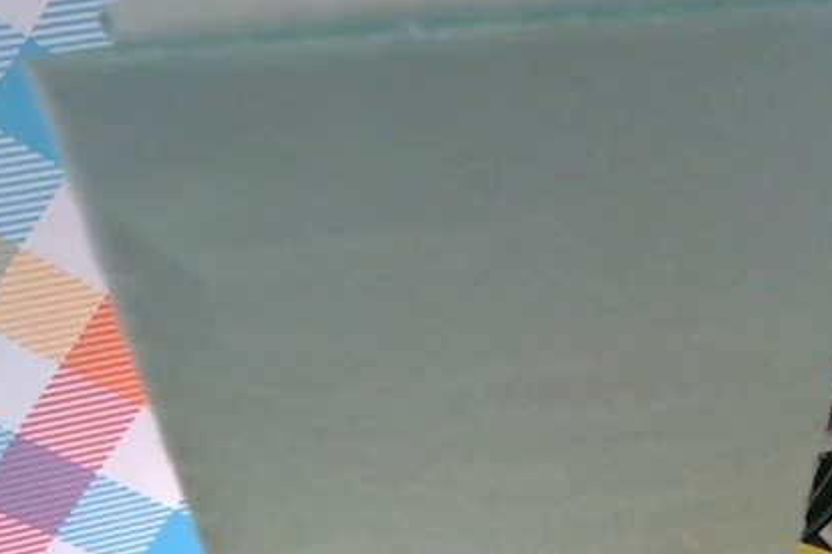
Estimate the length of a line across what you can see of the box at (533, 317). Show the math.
Actual size: about 4.8 cm
Endpoints: (82, 207), (831, 390)
Size in pixels = sqrt((831 - 82)^2 + (390 - 207)^2) = 771 px
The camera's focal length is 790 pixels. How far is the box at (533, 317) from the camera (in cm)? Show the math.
Distance = focal length * actual size / size in pixels = 790 * 4.8 / 771 = 4.9 cm
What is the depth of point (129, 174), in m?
0.042
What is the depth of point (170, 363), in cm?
4.8
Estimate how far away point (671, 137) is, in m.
0.045
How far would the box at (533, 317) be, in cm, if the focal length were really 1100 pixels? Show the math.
Distance = focal length * actual size / size in pixels = 1100 * 4.8 / 771 = 6.8 cm
